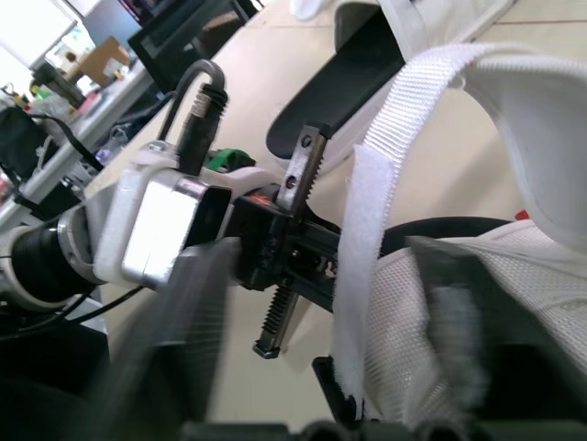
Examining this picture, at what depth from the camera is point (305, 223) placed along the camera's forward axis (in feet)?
0.56

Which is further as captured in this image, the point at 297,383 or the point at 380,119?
the point at 297,383

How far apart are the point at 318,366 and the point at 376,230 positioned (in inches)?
2.44

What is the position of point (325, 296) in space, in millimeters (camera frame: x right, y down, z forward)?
(13, 31, 156)

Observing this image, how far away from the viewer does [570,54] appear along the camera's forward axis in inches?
7.63

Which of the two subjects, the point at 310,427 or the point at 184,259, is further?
the point at 184,259

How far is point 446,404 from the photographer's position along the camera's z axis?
88 mm

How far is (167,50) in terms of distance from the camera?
1148 millimetres

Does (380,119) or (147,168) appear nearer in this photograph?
(380,119)

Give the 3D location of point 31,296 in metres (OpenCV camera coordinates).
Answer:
(-0.195, 0.053, 0.262)

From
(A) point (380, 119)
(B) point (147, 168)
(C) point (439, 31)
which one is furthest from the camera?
(C) point (439, 31)

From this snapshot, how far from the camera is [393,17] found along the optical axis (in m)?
0.23

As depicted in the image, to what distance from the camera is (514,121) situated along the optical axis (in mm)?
102

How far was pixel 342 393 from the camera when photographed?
10.2 centimetres

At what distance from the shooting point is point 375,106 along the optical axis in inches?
10.03

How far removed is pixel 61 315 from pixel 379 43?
0.34 metres

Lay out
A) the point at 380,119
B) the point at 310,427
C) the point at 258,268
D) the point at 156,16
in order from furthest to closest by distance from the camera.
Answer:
the point at 156,16, the point at 258,268, the point at 380,119, the point at 310,427

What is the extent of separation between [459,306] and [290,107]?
0.26 meters

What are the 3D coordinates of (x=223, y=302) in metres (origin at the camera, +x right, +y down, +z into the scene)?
(-0.017, 0.019, 0.085)

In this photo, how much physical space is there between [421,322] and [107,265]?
101 millimetres

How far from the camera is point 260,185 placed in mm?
190

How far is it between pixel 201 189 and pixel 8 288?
0.23 meters

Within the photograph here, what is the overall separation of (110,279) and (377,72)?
226mm
